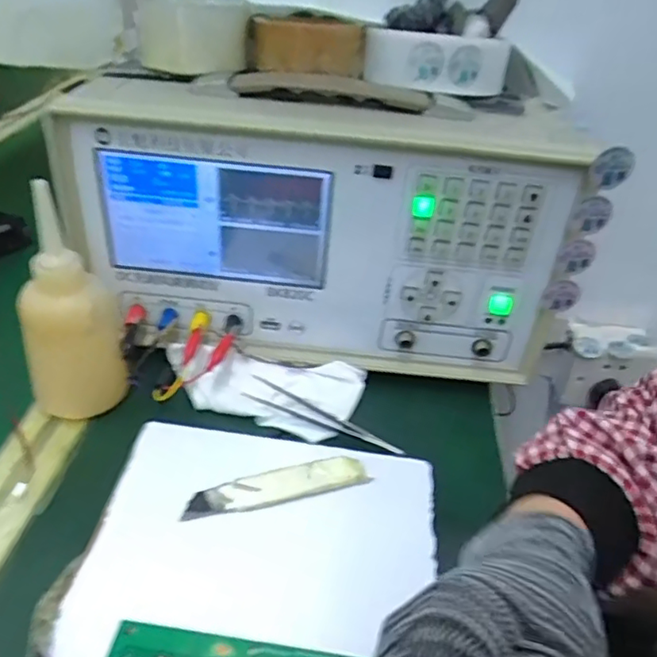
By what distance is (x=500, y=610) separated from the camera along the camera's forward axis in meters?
0.18

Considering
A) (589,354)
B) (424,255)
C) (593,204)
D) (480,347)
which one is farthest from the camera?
(589,354)

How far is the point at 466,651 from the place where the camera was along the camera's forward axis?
6.72 inches

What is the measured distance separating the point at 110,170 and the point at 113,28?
8.23 inches

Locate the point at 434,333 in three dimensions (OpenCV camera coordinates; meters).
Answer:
(0.081, 0.004, 0.451)

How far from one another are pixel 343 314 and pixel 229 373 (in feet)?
0.45

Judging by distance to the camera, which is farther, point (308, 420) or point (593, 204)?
point (308, 420)

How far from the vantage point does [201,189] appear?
401mm

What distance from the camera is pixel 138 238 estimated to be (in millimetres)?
427

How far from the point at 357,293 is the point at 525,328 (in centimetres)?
15.2

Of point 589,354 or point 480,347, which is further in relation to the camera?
point 589,354

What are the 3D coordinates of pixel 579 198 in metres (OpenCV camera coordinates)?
(0.159, -0.082, 0.374)

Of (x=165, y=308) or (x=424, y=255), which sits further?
(x=165, y=308)

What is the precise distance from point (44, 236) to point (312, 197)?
172mm

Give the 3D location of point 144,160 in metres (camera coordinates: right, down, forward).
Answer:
(-0.122, -0.111, 0.390)

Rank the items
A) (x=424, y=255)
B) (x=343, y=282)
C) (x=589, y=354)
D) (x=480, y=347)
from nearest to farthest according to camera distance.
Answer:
(x=424, y=255) → (x=480, y=347) → (x=343, y=282) → (x=589, y=354)

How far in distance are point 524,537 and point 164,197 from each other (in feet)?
1.01

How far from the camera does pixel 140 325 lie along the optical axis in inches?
18.36

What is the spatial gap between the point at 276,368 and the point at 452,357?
0.14 m

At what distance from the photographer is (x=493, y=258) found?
41.0 cm

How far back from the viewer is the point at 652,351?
24.09 inches

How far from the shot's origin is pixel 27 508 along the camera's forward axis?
0.36 metres

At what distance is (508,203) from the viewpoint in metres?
0.38
